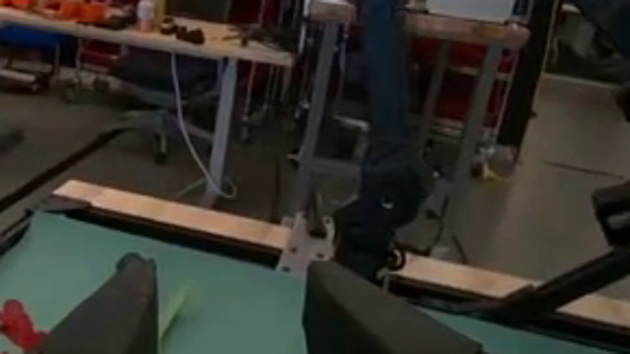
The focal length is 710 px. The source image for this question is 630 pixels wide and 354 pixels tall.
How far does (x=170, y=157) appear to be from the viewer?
3902 millimetres

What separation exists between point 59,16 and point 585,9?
2.87 meters

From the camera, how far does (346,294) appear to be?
0.10 metres

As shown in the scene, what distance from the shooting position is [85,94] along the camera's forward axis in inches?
193.23

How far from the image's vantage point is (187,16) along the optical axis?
3.71m

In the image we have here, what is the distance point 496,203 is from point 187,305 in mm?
3484

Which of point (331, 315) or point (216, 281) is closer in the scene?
point (331, 315)

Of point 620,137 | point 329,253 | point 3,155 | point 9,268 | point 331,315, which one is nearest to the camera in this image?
point 331,315

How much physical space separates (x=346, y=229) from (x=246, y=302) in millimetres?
130

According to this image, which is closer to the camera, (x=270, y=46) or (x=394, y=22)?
(x=394, y=22)

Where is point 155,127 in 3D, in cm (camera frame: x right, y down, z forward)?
(-100.3, -31.3, 432.2)

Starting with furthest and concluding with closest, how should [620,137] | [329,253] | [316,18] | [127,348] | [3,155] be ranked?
[620,137], [3,155], [316,18], [329,253], [127,348]

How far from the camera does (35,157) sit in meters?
3.56

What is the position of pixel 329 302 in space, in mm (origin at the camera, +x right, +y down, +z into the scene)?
(1, 17, 96)

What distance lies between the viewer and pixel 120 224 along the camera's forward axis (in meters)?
0.84

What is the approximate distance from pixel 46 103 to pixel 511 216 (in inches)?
115.80

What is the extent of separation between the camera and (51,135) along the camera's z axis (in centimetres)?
389.5

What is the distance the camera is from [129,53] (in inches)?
143.85

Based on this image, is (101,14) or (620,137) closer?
(101,14)

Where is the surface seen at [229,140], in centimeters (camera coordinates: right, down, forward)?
(-41.6, -17.6, 335.3)

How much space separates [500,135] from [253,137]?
62.54 inches

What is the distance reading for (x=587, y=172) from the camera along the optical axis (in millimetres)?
4925
